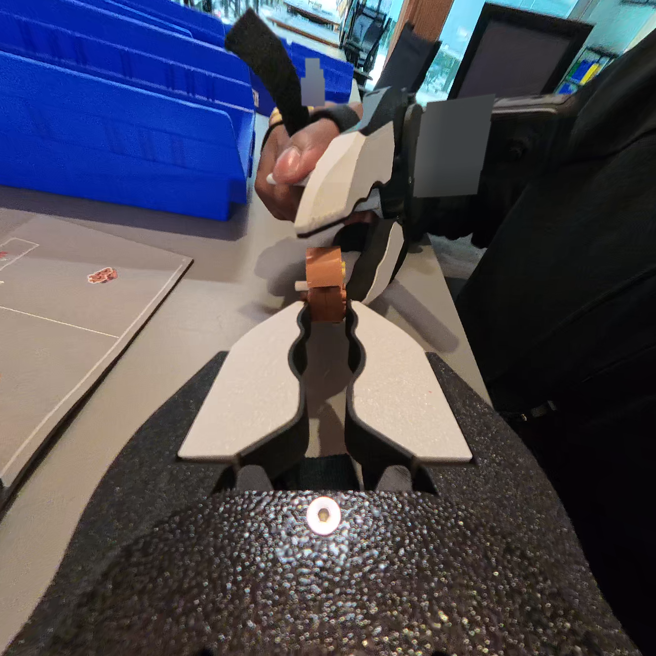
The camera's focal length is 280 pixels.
How far away from the viewer does the surface at 167,317 sit (inches)? Return JSON. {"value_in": 8.1}
How far away from the viewer does the surface at 238,216 sit (inches)? Return JSON. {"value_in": 12.0}
How far away from the viewer does the surface at 424,395 sit (inches)? Return JSON. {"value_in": 3.1}
How far away from the viewer does the surface at 483,335 sit (inches)? Return JSON. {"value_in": 12.1}
